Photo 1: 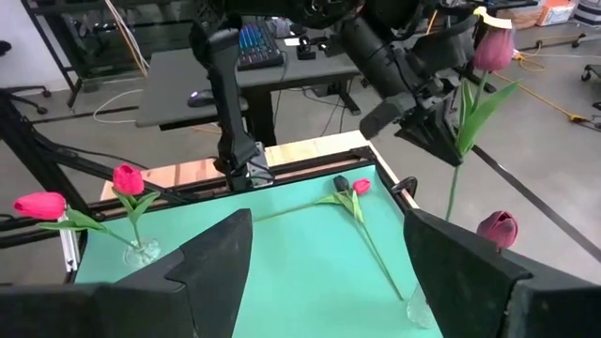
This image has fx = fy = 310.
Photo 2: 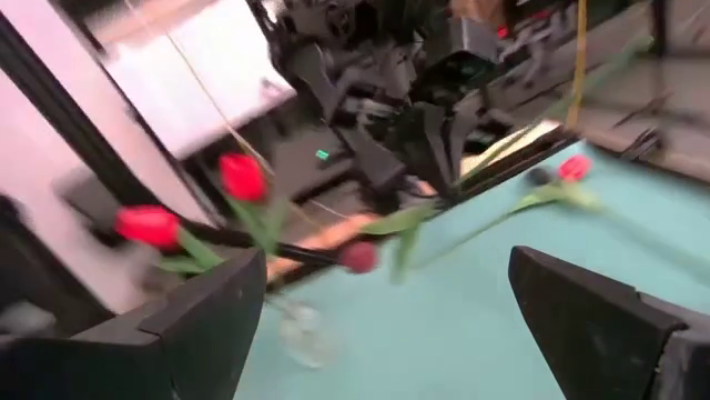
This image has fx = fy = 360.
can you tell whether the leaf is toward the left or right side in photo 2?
left
